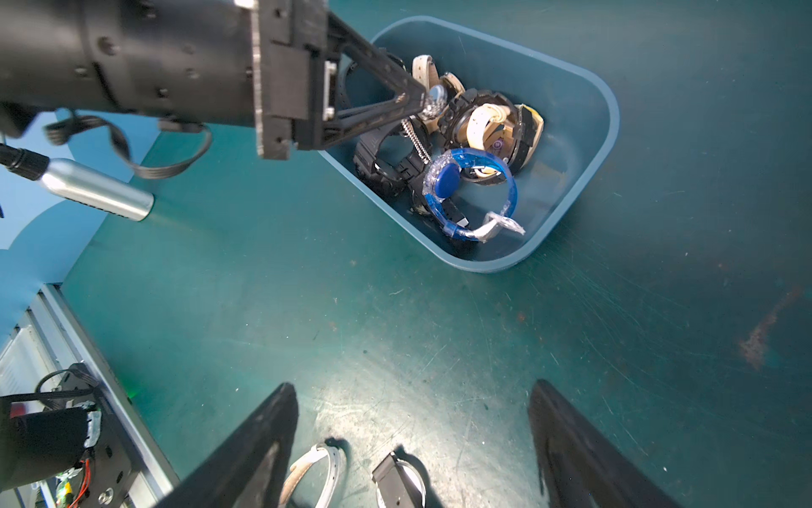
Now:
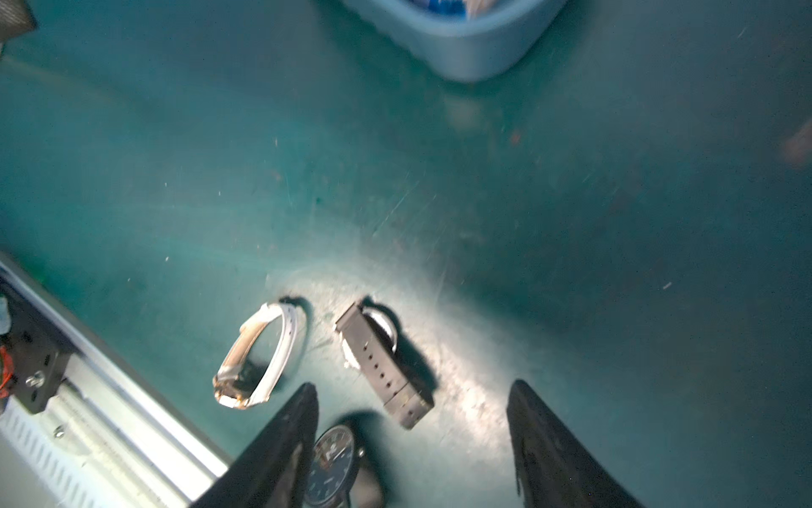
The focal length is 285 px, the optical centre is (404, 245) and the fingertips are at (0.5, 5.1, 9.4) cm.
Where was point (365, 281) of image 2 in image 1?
[399, 430]
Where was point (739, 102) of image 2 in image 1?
[697, 308]
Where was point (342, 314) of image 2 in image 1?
[378, 463]
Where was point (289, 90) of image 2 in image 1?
[348, 261]
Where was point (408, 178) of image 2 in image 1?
[437, 342]
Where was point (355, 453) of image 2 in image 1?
out of view
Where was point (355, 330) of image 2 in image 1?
[390, 484]
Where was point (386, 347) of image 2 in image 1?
[416, 504]
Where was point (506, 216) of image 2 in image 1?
[517, 383]
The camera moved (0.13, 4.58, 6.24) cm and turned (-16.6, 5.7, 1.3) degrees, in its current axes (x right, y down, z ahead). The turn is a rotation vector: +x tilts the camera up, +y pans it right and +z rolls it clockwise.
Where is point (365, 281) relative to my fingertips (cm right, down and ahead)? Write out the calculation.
In image 1: (399, 430)
Lens distortion: small, but non-square pixels can throw off triangulation
Depth ≈ 19.9 cm
Right of the camera ≈ -2.7 cm
Down from the camera ≈ 2.3 cm
Offset = (right, down, depth) − fingertips = (-2.7, 2.3, 19.9) − (0.5, 5.1, 9.4) = (-3.2, -2.8, 10.5) cm
Between the fingers? no
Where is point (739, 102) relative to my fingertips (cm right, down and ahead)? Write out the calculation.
In image 1: (697, 308)
Lens distortion: small, but non-square pixels can throw off triangulation
Depth ≈ 15.0 cm
Right of the camera ≈ 17.8 cm
Down from the camera ≈ -7.0 cm
Offset = (right, down, depth) − fingertips = (17.8, -7.0, 15.0) − (0.5, 5.1, 9.4) = (17.3, -12.1, 5.6) cm
Between the fingers? no
